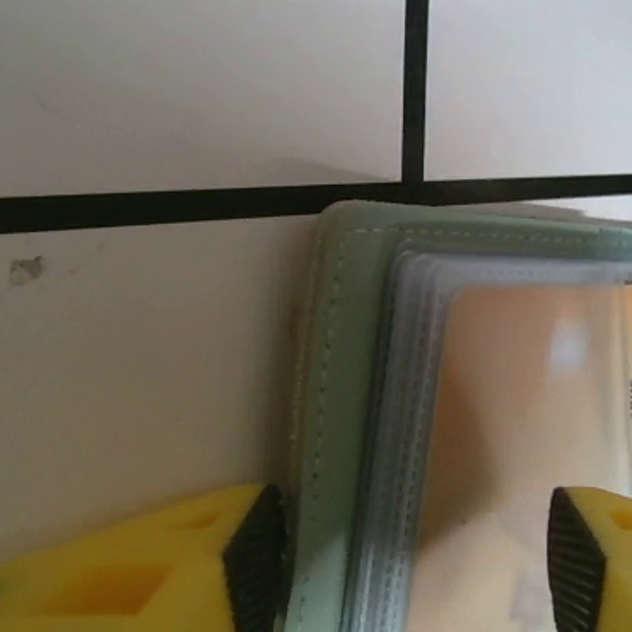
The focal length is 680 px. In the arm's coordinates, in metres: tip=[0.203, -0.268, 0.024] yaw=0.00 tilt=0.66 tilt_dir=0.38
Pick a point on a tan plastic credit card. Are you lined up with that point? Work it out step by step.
Tan plastic credit card: at (521, 369)
Spot straight below the gripper: (416, 516)
Offset right in the image ≈ 0.015 m
Offset up in the image ≈ 0.019 m
Image right, in the arm's axes = (cos(yaw), sin(yaw)) = (cos(0.00), sin(0.00)) = (1.000, 0.000)
Image up, in the arm's axes = (-sin(yaw), cos(yaw)) = (0.000, 1.000)
Move = offset right × image right + offset up × image up = 0.015 × (1.000, 0.000) + 0.019 × (0.000, 1.000) = (0.015, 0.019) m
Target = tip + move = (0.203, -0.268) + (0.015, 0.019) = (0.218, -0.249) m
Length of the move = √(0.015² + 0.019²) = 0.024 m
Lined up (within 0.02 m)? 0.024 ≥ 0.02, so no
